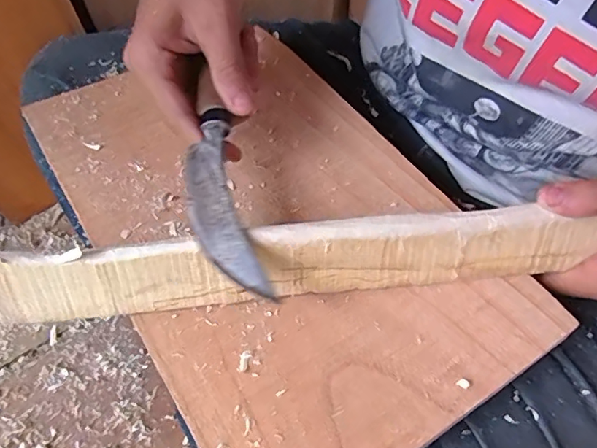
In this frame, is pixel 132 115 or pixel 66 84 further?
pixel 66 84

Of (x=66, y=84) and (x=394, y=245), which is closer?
(x=394, y=245)

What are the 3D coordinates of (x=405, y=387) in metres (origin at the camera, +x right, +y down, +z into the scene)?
(0.054, 0.083, 0.246)

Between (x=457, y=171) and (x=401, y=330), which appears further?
(x=457, y=171)

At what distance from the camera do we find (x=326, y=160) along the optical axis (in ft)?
1.107

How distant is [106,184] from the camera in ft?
1.035

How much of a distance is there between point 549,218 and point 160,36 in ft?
0.772

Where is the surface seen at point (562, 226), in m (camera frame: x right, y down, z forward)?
(0.143, 0.002, 0.276)

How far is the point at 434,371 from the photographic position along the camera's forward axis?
0.251m

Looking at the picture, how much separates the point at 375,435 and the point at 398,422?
0.53 inches

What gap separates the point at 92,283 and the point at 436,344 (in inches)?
7.16

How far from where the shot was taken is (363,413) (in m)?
0.237

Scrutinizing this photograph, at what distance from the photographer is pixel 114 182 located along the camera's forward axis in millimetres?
317

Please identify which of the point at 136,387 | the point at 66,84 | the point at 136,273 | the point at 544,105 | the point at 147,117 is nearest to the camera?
the point at 136,273

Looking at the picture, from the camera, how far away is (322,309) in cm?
27.1

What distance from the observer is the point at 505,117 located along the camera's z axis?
319 millimetres

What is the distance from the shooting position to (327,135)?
35.3 cm

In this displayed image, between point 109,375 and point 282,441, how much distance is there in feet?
1.041

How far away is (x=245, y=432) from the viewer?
0.227 metres

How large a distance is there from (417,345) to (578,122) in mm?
163

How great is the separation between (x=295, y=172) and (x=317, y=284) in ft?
0.299

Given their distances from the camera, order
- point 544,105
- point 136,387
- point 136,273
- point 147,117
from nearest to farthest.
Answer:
point 136,273
point 544,105
point 147,117
point 136,387

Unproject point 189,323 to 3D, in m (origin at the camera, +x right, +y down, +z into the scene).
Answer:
(-0.059, 0.054, 0.260)
